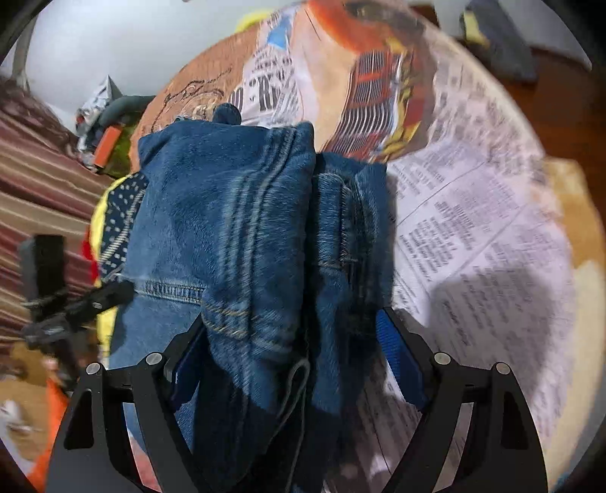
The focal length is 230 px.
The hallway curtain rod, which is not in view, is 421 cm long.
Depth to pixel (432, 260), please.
112 millimetres
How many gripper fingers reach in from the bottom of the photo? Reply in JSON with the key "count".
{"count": 2}
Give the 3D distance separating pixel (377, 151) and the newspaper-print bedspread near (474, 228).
100 millimetres
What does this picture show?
A black two-fingered gripper is positioned at a folded blue denim garment lying on a cover printed with newspaper-style text.
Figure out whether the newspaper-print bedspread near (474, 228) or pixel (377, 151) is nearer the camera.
the newspaper-print bedspread near (474, 228)
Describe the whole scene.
A bundle of blue denim lies on a surface covered with newspaper-style print and colorful pictures, with a black gripper reaching in from the bottom. On the left are striped fabric, a dark device and some other colorful items. A pale wall is visible at the top left, and a brown surface at the top right.
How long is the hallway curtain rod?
The hallway curtain rod is 421 cm long.
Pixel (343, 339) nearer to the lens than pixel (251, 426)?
no
